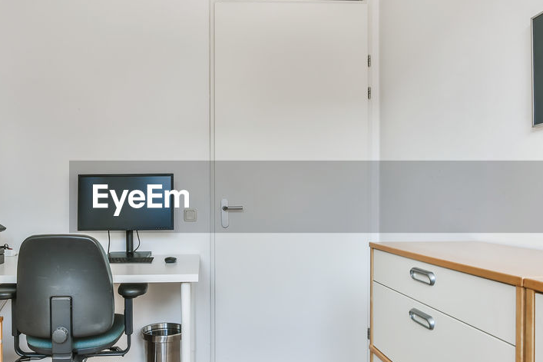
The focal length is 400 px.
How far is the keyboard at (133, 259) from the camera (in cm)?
240.6
